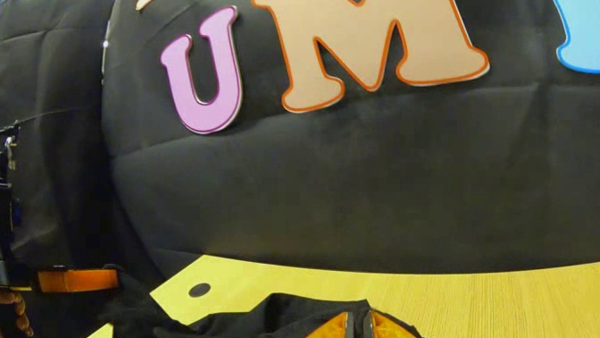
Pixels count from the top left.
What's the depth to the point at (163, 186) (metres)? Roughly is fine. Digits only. 0.81
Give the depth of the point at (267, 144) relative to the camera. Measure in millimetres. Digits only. 589
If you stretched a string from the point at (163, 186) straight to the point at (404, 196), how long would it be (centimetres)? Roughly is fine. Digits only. 67
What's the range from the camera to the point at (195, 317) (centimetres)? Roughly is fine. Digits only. 48
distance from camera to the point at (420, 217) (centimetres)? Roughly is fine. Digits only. 46
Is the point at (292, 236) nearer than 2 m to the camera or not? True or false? True
